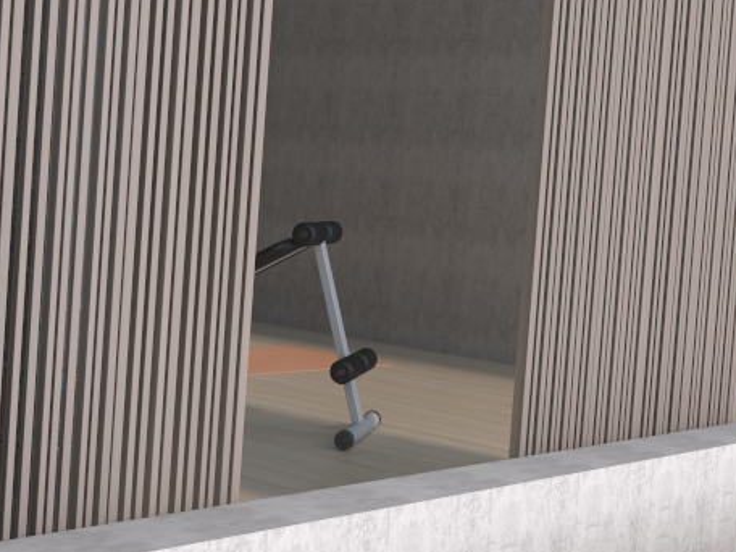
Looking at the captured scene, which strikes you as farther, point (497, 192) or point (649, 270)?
point (497, 192)

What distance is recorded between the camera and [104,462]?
8.37 ft

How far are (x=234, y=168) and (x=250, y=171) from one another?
0.21ft

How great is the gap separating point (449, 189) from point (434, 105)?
477mm

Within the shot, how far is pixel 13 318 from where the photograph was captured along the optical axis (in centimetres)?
241

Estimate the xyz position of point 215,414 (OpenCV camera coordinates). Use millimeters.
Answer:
(-290, 263, 2736)

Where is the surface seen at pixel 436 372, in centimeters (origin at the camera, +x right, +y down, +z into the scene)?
(34, 47, 700)

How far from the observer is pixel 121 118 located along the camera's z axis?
252 centimetres

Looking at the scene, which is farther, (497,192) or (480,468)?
(497,192)

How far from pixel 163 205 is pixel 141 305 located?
0.63 ft

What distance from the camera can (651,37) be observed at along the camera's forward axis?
148 inches

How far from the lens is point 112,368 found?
254 cm

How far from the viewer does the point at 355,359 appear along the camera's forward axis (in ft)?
16.1

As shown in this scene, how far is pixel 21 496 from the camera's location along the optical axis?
243 centimetres

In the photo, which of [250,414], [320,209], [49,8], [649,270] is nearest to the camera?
[49,8]

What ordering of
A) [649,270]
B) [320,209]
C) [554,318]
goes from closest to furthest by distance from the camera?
[554,318] → [649,270] → [320,209]

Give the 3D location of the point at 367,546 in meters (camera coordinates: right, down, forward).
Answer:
(0.00, 0.52, 2.78)

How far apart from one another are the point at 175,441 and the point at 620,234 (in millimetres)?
1532

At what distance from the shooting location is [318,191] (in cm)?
844

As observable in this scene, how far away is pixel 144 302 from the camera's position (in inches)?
103

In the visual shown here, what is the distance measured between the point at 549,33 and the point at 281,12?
17.7ft

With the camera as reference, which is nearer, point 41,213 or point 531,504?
point 41,213

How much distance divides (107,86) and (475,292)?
530 cm
